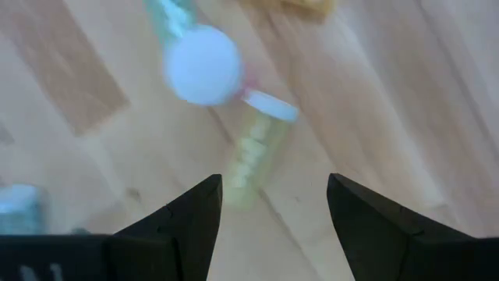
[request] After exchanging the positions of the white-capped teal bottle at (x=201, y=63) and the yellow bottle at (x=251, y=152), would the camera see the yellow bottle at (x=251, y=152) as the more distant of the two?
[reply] no
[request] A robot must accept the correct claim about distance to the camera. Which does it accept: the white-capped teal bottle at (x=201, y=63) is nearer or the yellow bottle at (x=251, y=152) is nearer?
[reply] the white-capped teal bottle is nearer
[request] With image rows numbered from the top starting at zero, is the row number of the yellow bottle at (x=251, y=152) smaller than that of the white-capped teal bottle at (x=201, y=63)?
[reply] no
